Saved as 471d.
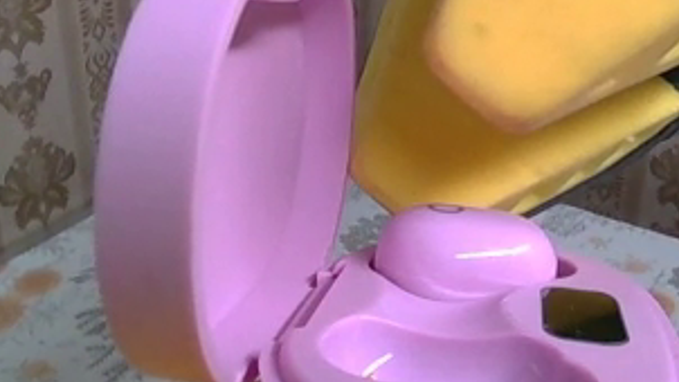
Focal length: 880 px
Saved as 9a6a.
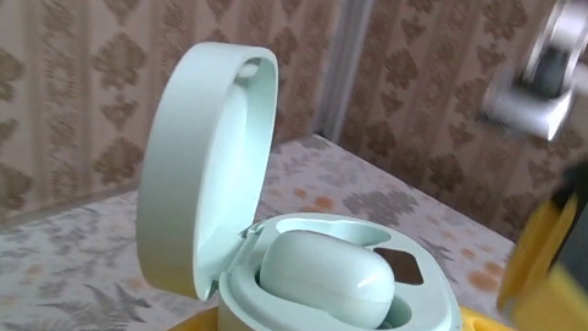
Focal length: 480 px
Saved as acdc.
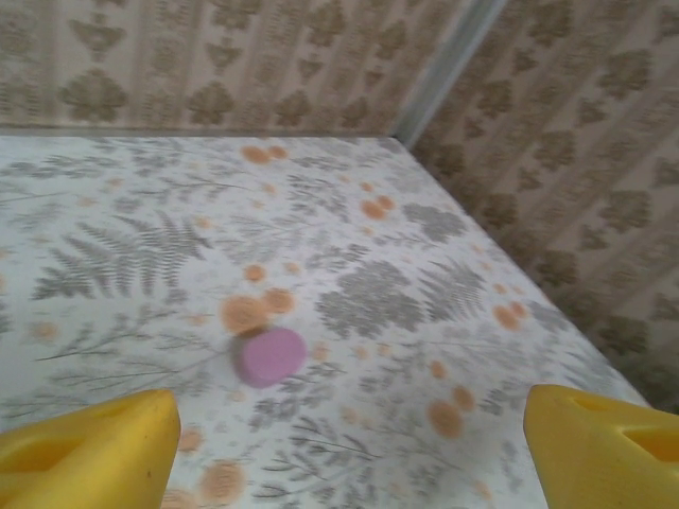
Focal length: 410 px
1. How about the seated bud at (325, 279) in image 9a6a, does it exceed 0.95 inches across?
No
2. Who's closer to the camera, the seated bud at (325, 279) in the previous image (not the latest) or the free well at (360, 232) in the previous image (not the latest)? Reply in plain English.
The seated bud, by the look of it.
